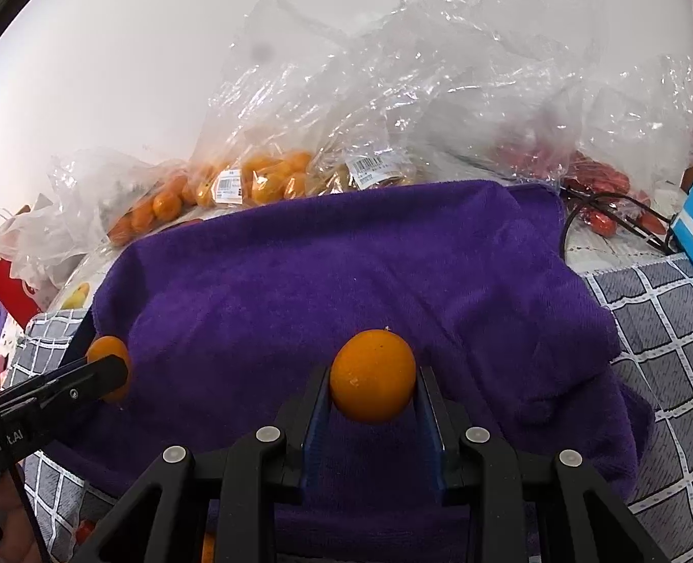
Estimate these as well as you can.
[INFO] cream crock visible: no
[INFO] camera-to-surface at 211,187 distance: 33.3 centimeters
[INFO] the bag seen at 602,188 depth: 19.0 centimeters
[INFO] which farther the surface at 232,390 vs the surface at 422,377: the surface at 232,390
